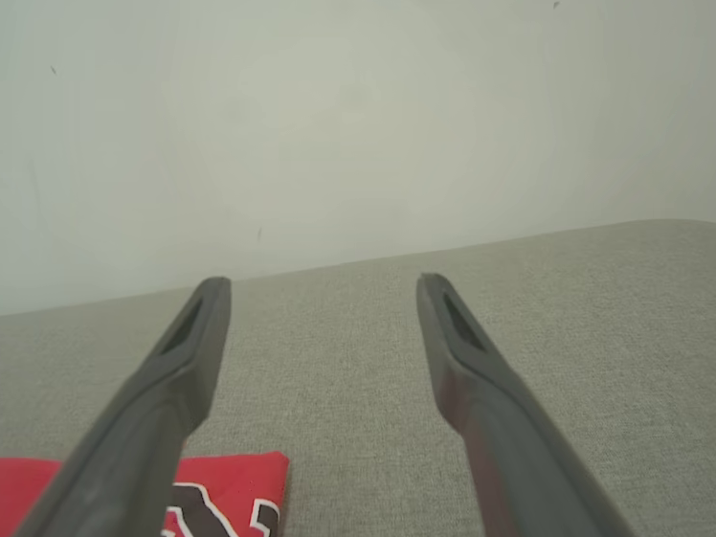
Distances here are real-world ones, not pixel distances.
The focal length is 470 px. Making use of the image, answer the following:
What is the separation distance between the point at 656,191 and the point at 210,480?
1.977ft

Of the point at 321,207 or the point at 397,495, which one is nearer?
the point at 397,495

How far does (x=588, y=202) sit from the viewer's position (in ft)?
1.932

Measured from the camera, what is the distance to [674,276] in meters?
0.355

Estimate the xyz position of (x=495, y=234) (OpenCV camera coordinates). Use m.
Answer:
(0.176, -0.045, 0.606)

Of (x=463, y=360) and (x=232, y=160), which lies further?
(x=232, y=160)

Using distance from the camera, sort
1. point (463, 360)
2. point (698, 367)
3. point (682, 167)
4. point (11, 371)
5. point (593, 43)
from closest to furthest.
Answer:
1. point (463, 360)
2. point (698, 367)
3. point (11, 371)
4. point (593, 43)
5. point (682, 167)

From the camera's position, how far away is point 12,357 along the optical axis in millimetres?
391

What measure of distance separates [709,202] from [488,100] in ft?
1.018

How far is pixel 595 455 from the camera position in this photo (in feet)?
0.729

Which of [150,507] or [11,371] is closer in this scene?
[150,507]

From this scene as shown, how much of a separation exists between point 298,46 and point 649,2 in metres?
0.379

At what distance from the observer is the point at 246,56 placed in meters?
0.527

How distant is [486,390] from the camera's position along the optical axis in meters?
0.079

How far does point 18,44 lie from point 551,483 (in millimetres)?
687

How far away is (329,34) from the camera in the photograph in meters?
0.518

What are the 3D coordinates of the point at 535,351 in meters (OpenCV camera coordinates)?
(0.110, 0.052, 0.293)

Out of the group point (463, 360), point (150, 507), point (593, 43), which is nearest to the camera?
point (150, 507)

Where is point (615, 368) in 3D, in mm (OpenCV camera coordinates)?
(148, 57, 271)

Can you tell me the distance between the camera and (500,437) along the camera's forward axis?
71mm

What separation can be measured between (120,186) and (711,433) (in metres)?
0.625

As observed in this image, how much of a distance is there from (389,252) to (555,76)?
279 millimetres

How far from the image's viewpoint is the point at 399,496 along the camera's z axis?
0.218 m
